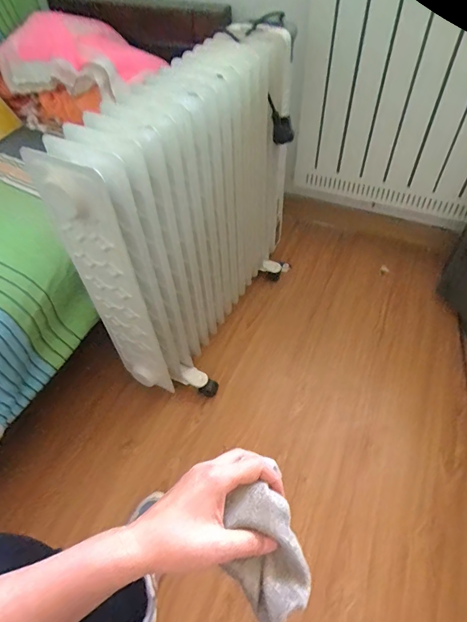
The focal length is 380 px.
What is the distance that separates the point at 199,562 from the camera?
0.288m

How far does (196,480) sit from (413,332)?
962 mm

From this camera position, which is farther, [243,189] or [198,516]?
[243,189]

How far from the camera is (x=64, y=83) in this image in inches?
38.21

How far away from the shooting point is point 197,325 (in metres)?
0.934

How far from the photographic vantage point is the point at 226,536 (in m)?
0.303

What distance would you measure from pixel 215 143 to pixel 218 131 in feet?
0.066

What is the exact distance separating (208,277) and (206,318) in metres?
0.120

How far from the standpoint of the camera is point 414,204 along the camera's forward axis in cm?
119.6

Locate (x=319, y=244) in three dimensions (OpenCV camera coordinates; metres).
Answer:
(0.312, -0.242, 1.398)

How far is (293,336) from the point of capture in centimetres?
109.7

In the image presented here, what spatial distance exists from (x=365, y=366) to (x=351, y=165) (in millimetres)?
613

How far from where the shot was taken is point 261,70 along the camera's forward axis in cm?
74.3

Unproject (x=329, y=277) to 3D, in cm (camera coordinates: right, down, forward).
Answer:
(32.0, -11.2, 127.9)

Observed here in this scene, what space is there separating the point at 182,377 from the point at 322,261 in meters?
0.667

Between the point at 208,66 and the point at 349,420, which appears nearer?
the point at 208,66

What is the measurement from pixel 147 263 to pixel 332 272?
812mm

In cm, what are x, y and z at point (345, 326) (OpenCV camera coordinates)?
(32.8, 4.7, 112.9)

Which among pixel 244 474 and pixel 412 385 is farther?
pixel 412 385

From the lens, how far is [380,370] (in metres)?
1.026

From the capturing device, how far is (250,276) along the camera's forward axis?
112.7cm

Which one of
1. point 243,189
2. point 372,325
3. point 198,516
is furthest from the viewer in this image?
point 372,325

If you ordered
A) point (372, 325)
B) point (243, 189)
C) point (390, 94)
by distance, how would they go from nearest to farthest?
point (243, 189)
point (390, 94)
point (372, 325)
